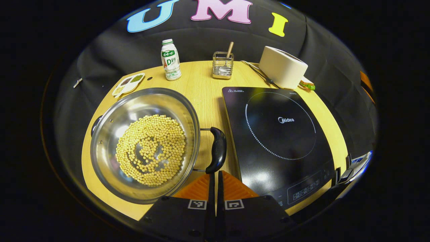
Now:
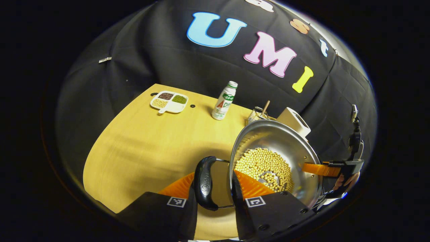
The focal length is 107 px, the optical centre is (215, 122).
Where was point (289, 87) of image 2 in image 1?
[265, 31]
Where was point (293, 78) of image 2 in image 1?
[264, 24]
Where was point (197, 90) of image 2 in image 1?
[160, 65]
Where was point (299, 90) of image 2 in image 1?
[281, 34]
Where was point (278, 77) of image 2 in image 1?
[244, 23]
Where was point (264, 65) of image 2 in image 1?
[219, 17]
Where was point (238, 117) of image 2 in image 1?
[202, 70]
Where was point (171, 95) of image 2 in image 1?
[130, 79]
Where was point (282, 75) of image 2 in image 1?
[248, 21]
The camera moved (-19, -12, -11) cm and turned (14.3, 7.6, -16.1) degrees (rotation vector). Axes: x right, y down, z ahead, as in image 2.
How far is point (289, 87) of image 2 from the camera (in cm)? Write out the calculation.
Same point in image 1: (265, 31)
Lens distortion: too large to triangulate
Depth ≈ 70.3 cm
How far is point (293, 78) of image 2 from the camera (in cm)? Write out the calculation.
Same point in image 1: (264, 24)
Lens distortion: too large to triangulate
Depth ≈ 64.3 cm
